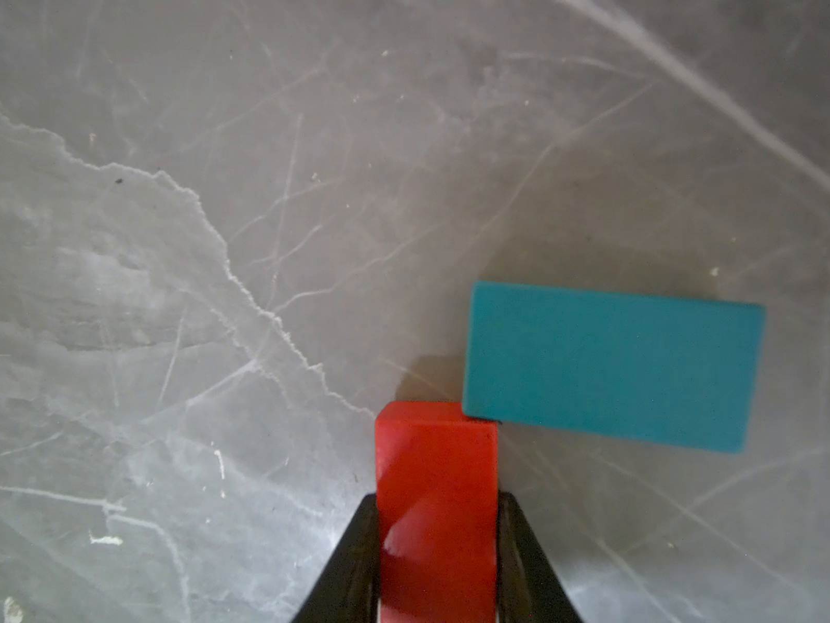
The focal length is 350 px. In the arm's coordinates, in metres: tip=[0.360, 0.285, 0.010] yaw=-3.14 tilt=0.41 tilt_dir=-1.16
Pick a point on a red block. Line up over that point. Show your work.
Red block: at (436, 457)
Going straight down, the gripper lands at: (433, 513)
Gap right in the picture ≈ 0.003 m
Gap up in the picture ≈ 0.022 m
Picture right, in the arm's axes = (cos(yaw), sin(yaw)) = (cos(-3.14), sin(-3.14)) = (-1.000, -0.002)
Picture up, in the arm's axes = (-sin(yaw), cos(yaw)) = (0.002, -1.000)
Move = gap right × picture right + gap up × picture up = 0.003 × (-1.000, -0.002) + 0.022 × (0.002, -1.000) = (-0.003, -0.022) m
Goal = tip + move = (0.360, 0.285) + (-0.003, -0.022) = (0.357, 0.263) m
Length of the move = √((-0.003)² + (-0.022)²) = 0.022 m
Lined up already (within 0.02 m)? 0.022 ≥ 0.02, so no
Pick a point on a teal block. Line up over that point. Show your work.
Teal block: at (613, 365)
Going straight down, the gripper lands at: (433, 513)
Gap right in the picture ≈ 0.039 m
Gap up in the picture ≈ 0.042 m
Picture right, in the arm's axes = (cos(yaw), sin(yaw)) = (cos(-3.14), sin(-3.14)) = (-1.000, -0.002)
Picture up, in the arm's axes = (-sin(yaw), cos(yaw)) = (0.002, -1.000)
Move = gap right × picture right + gap up × picture up = 0.039 × (-1.000, -0.002) + 0.042 × (0.002, -1.000) = (-0.039, -0.042) m
Goal = tip + move = (0.360, 0.285) + (-0.039, -0.042) = (0.321, 0.243) m
Length of the move = √((-0.039)² + (-0.042)²) = 0.057 m
Lined up already (within 0.02 m)? 0.057 ≥ 0.02, so no
